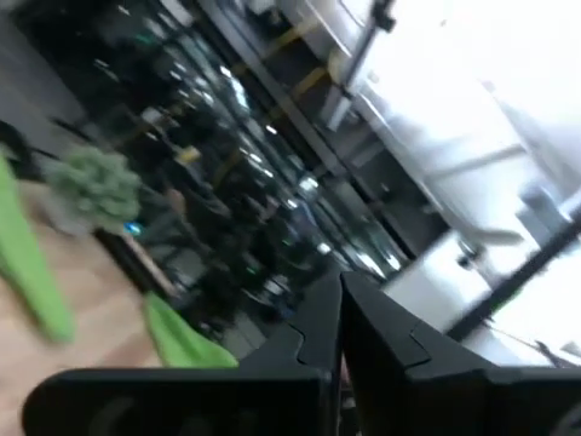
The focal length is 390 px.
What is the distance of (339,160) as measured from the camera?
4073 millimetres

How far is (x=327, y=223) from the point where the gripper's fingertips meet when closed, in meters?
3.950

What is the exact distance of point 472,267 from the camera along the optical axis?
3.999m

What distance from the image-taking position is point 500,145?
3.225 m

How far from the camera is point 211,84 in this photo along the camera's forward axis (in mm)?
4016

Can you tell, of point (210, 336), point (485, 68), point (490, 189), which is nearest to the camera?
point (210, 336)

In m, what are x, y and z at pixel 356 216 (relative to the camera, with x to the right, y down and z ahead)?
(0.686, -0.018, 4.054)

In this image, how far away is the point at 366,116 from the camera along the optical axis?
13.366 feet

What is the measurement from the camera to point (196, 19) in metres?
4.038

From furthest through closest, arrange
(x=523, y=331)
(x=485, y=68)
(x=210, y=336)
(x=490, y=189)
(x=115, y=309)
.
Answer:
(x=490, y=189) > (x=523, y=331) > (x=485, y=68) > (x=210, y=336) > (x=115, y=309)

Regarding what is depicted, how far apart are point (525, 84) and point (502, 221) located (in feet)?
4.813

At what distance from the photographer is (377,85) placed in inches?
147.17

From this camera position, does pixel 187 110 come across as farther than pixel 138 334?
Yes

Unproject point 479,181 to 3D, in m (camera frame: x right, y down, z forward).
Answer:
(1.770, -0.344, 3.602)

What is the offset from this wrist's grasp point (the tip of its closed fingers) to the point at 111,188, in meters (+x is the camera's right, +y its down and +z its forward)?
(-0.287, -0.066, 0.499)

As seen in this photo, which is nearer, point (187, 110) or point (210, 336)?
point (210, 336)

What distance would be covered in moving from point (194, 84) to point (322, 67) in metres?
1.321

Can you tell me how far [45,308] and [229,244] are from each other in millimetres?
275

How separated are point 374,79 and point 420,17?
2.646ft

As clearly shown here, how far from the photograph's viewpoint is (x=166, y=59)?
4.007 m

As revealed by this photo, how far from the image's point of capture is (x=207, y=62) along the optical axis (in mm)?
4030

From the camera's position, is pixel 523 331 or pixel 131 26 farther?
pixel 131 26

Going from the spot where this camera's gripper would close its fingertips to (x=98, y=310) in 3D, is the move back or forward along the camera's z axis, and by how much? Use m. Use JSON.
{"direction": "forward", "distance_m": 0.464}

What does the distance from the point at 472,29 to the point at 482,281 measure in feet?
8.099

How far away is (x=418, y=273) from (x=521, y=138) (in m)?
1.632

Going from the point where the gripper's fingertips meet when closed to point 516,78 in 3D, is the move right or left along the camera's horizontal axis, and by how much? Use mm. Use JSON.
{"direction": "right", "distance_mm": 1582}

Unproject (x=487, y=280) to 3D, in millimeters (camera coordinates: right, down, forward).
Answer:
(2029, 643, 3961)
